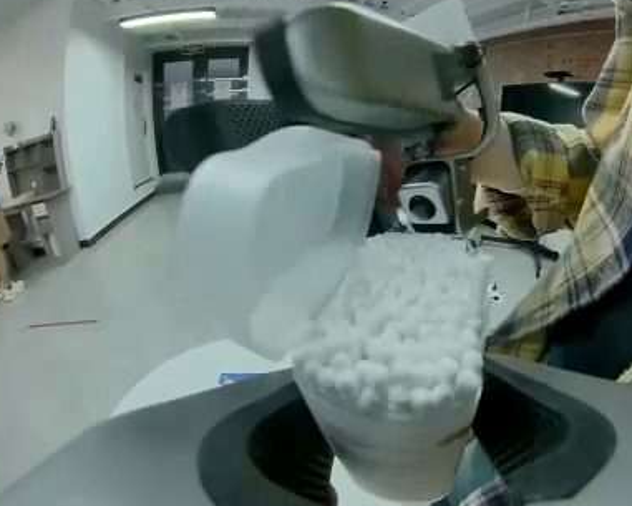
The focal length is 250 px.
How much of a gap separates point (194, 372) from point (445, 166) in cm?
54.9

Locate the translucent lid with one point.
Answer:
[269,231]

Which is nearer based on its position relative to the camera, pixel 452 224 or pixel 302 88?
pixel 302 88

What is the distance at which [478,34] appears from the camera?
86.89 inches

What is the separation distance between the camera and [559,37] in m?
1.208

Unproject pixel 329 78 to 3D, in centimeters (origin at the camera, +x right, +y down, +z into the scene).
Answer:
(0.1, -6.4, 8.3)

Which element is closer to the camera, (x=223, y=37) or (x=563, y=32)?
(x=563, y=32)

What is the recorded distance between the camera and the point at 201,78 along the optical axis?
430.6 centimetres

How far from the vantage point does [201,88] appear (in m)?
4.394

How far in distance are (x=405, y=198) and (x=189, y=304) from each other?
196.5 cm

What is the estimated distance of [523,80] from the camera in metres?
1.780

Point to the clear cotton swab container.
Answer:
[392,403]

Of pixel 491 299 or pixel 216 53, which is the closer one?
pixel 491 299

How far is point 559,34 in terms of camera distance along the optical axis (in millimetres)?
1193

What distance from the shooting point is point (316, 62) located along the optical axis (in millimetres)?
85

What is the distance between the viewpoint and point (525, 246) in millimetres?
2141

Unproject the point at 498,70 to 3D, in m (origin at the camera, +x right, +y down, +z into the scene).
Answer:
(2.100, -2.354, 2.103)

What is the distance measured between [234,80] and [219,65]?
41.5 centimetres

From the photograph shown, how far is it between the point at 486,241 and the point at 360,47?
286.4 centimetres
